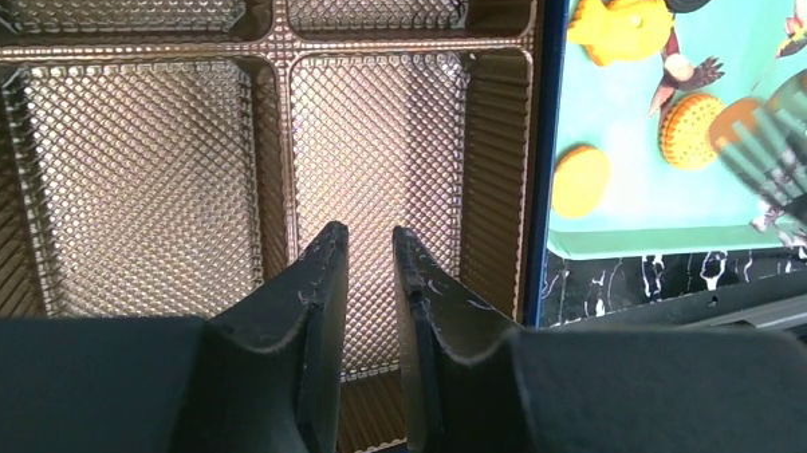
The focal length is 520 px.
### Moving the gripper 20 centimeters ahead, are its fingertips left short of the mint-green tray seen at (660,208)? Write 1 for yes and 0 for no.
0

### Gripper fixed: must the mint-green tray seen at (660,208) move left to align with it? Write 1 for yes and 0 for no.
1

